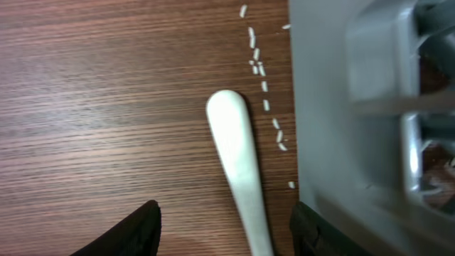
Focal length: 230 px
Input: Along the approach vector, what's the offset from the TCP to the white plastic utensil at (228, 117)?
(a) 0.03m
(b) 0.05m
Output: b
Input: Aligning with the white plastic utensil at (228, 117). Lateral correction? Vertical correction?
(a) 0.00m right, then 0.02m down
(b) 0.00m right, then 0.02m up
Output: b
